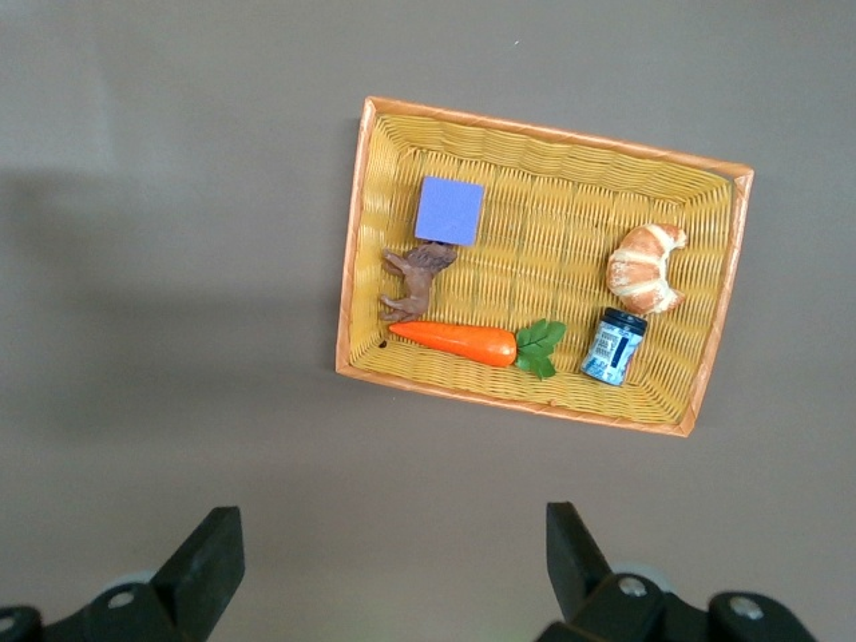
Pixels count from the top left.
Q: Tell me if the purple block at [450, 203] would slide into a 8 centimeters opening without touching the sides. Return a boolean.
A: True
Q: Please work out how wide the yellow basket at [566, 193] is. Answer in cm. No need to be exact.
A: 39
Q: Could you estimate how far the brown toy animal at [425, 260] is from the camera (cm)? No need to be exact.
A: 56
